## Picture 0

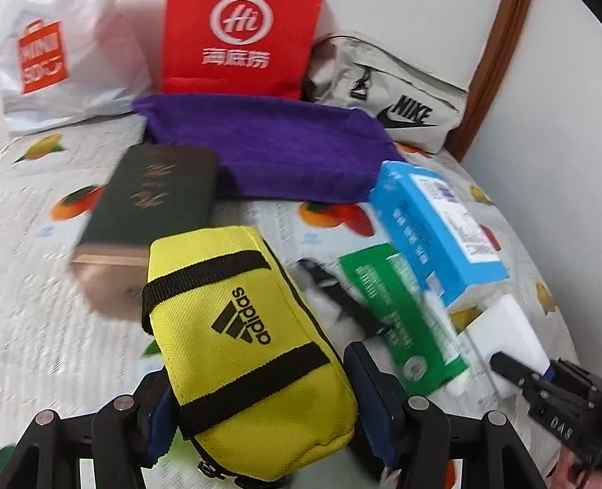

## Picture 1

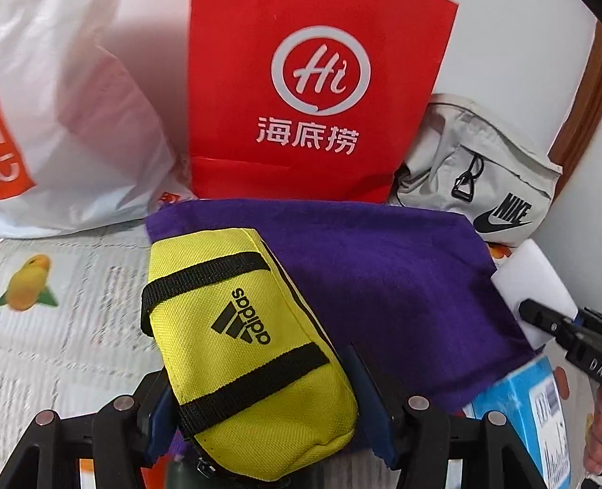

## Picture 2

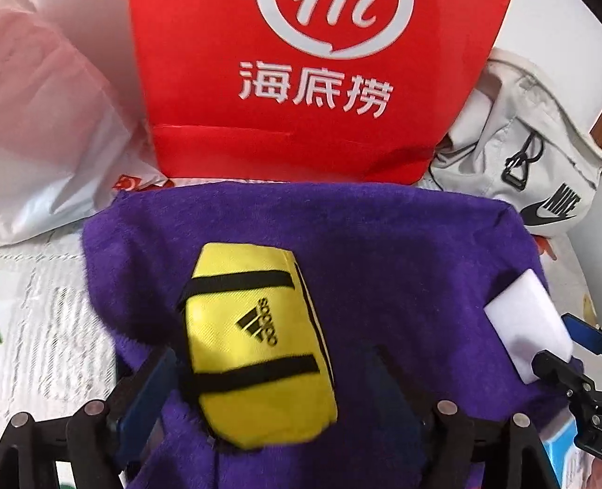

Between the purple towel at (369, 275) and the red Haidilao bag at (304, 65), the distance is 14.4 cm.
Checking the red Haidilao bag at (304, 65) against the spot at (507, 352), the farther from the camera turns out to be the spot at (507, 352).
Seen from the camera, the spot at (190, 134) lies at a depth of 18.4 cm.
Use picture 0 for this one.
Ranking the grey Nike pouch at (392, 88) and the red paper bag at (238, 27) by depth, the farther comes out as the grey Nike pouch.
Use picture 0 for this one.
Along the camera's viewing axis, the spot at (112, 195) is 14.8 cm out.
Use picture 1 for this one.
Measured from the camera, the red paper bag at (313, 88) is 22.6 cm away.
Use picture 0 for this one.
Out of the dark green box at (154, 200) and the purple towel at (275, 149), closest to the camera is the dark green box.
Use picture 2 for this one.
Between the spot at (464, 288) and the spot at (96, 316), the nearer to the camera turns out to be the spot at (96, 316).
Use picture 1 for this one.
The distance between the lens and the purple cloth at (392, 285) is 27.6 cm.
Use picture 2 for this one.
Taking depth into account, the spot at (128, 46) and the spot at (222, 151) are 10.9 cm apart.
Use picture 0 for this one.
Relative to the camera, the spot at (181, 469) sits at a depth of 10.9 cm.
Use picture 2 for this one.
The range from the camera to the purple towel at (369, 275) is 19.7 cm.
